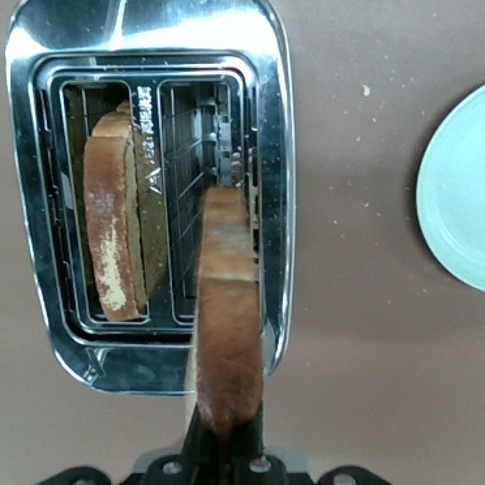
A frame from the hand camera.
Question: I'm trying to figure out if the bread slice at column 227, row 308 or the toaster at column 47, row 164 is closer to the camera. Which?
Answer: The bread slice.

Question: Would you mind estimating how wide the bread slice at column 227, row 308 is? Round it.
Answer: Approx. 0.02 metres.

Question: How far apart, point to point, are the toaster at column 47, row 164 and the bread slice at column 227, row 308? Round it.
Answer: Approx. 0.18 metres.

